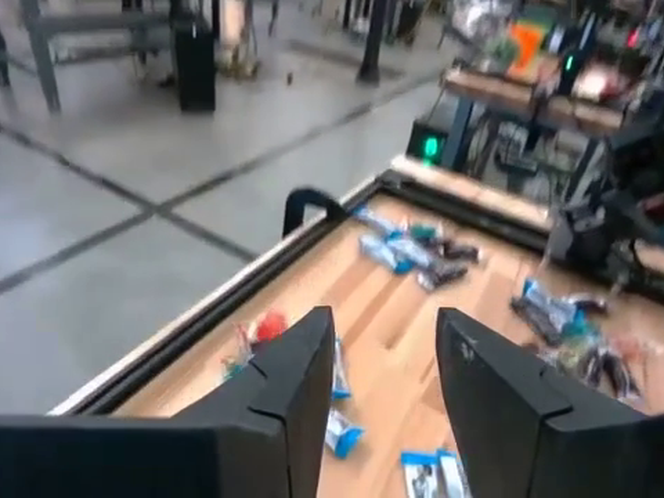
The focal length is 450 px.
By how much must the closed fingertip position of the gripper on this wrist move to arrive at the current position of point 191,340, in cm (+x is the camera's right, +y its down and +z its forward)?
(-16.7, 8.0, 38.4)

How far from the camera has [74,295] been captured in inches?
69.66

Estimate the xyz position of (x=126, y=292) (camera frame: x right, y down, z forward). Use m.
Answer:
(-0.821, 0.175, 1.816)

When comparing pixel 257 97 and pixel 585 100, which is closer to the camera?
pixel 585 100

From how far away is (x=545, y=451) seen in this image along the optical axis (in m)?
0.058

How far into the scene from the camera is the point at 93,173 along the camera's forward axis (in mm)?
2560

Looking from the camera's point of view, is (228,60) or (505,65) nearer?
(505,65)

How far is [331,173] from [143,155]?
117.5 centimetres

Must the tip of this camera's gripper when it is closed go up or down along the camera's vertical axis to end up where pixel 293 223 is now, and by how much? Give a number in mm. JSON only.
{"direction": "up", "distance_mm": 63}

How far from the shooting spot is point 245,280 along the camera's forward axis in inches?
22.62

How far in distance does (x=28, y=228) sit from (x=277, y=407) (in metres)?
2.449

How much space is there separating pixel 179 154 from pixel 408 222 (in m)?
2.461

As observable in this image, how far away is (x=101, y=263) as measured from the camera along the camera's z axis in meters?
1.944

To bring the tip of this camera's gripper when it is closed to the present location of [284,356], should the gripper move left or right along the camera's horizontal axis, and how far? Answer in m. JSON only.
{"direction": "left", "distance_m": 0.022}

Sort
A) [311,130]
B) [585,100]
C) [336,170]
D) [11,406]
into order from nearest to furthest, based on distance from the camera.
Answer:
1. [11,406]
2. [585,100]
3. [336,170]
4. [311,130]

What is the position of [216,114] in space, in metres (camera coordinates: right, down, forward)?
(-0.895, -1.046, 3.516)

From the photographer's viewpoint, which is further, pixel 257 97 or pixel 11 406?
pixel 257 97

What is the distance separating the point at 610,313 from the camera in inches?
24.68

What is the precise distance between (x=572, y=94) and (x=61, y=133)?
292.8 cm

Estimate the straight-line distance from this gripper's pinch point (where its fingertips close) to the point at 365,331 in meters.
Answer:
0.444

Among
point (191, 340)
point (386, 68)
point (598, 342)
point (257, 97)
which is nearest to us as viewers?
point (191, 340)

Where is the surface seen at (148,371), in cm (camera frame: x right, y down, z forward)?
(-18.2, 12.2, 45.0)

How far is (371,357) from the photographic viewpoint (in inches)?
20.15

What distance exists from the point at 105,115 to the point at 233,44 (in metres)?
1.821

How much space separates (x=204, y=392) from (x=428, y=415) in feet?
0.750

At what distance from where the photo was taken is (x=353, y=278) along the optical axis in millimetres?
626

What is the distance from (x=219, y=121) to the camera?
11.223 ft
